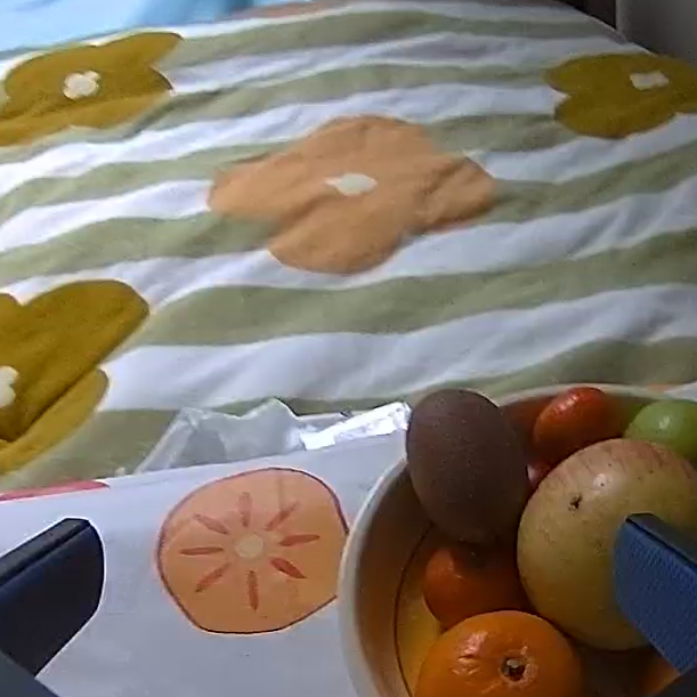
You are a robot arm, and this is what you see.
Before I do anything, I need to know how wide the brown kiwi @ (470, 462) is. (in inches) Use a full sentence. The brown kiwi @ (470, 462) is roughly 1.7 inches across.
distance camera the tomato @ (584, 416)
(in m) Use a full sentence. The tomato @ (584, 416) is at a depth of 0.332 metres.
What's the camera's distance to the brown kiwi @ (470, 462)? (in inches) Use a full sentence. The brown kiwi @ (470, 462) appears at a camera distance of 11.9 inches.
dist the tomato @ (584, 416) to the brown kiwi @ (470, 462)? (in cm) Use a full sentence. The real-world distance between the tomato @ (584, 416) and the brown kiwi @ (470, 462) is approximately 6.0 centimetres.
